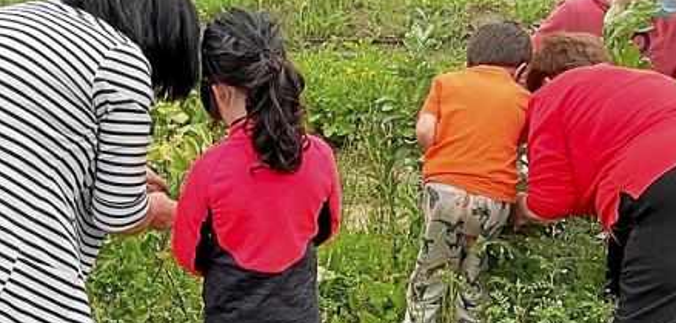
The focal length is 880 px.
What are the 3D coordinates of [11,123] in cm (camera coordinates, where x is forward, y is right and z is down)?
(152, -57, -7)

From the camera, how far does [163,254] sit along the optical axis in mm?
2354

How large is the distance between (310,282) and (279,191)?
29 centimetres

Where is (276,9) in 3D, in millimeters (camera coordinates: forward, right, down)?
(6392, -450, -1108)

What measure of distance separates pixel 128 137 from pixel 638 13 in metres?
1.75

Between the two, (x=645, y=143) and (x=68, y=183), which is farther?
(x=645, y=143)

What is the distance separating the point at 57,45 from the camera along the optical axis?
1.54 metres

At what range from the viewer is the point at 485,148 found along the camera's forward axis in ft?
8.52

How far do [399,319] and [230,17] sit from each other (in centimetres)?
145

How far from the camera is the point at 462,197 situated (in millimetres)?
2605

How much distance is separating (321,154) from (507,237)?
3.16 feet

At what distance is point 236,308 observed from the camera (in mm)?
2034

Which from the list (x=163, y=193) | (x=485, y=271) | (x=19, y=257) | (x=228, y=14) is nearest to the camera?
(x=19, y=257)

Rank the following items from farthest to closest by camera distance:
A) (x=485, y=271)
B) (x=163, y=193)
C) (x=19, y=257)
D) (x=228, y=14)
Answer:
(x=485, y=271) > (x=163, y=193) > (x=228, y=14) > (x=19, y=257)

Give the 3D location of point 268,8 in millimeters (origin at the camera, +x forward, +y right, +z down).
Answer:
(6468, -512, -1133)

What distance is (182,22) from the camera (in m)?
1.69

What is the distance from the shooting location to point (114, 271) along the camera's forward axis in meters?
2.45

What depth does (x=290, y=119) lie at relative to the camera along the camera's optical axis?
189 cm

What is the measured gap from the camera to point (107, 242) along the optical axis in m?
2.39

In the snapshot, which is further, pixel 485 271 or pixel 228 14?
pixel 485 271

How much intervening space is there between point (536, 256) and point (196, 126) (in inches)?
43.4

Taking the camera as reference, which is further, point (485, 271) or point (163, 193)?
point (485, 271)

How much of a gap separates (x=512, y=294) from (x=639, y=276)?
544 mm
